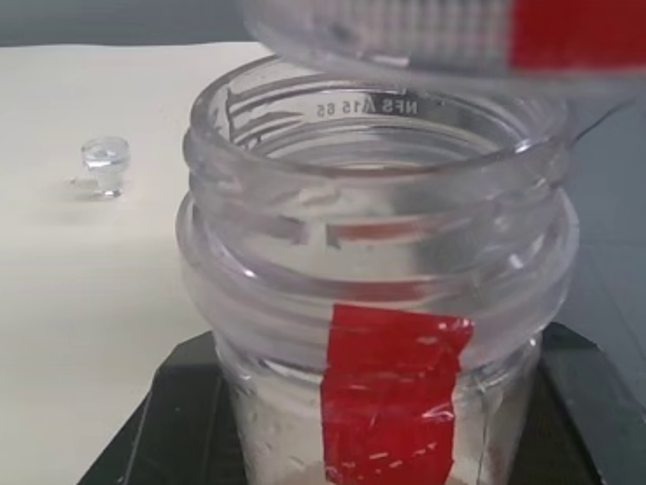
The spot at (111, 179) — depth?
0.414 m
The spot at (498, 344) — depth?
0.062 m
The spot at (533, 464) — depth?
0.071 m
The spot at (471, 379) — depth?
0.063 m
